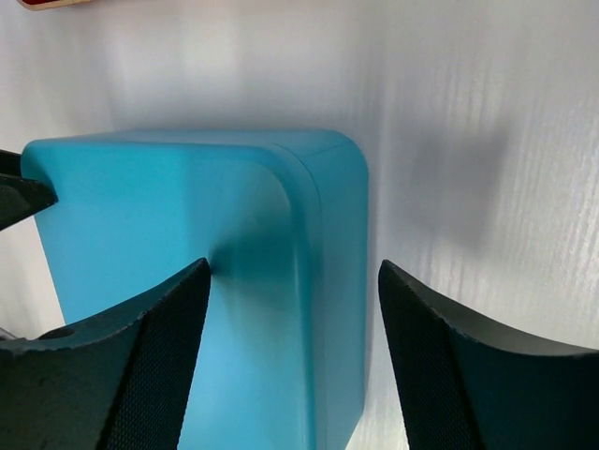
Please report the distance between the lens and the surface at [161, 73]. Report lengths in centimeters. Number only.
21.2
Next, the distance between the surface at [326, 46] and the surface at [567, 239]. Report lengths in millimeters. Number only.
126
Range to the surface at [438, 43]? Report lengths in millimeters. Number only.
140
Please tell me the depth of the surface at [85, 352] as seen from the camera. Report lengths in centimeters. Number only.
6.3
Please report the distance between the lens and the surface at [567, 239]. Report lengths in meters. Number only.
0.139
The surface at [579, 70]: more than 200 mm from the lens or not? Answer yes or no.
no
